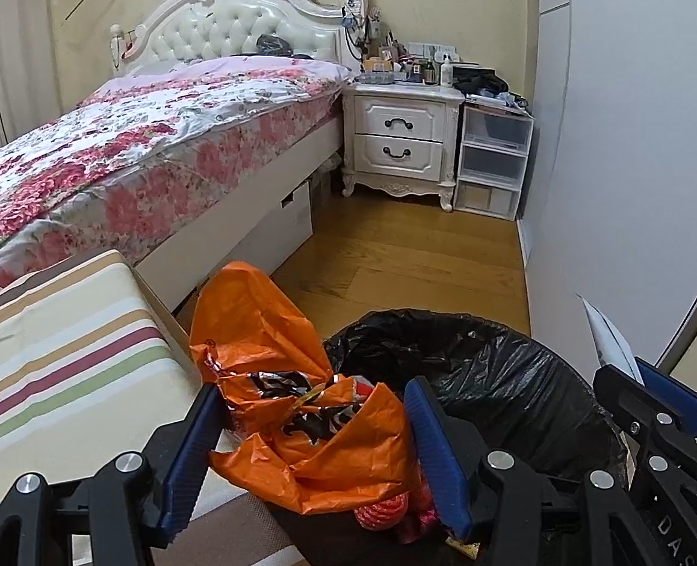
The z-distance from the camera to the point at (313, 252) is 142 centimeters.
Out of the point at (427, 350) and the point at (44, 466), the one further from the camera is the point at (427, 350).
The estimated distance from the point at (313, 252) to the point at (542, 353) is 118 centimeters.
